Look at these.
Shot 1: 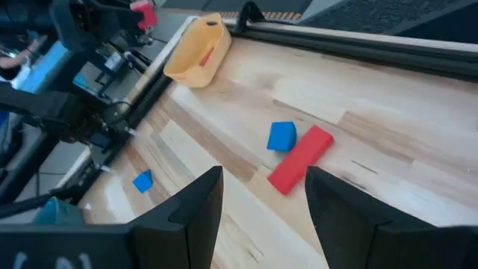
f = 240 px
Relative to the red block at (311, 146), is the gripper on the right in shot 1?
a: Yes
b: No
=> b
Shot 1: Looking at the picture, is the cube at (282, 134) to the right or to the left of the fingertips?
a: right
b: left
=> a
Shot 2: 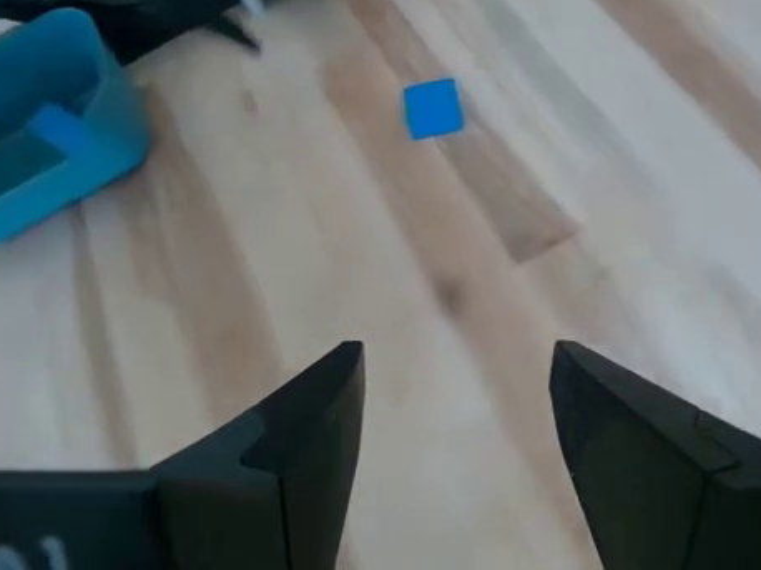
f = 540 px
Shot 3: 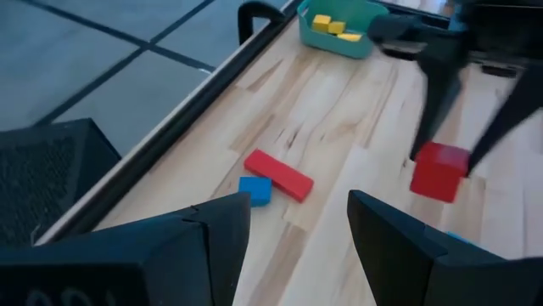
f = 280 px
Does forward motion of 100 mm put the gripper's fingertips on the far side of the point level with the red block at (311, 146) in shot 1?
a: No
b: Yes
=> a
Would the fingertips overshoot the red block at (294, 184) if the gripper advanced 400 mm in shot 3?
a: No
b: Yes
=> b
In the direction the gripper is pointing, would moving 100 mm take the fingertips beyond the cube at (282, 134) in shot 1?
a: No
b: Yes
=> a
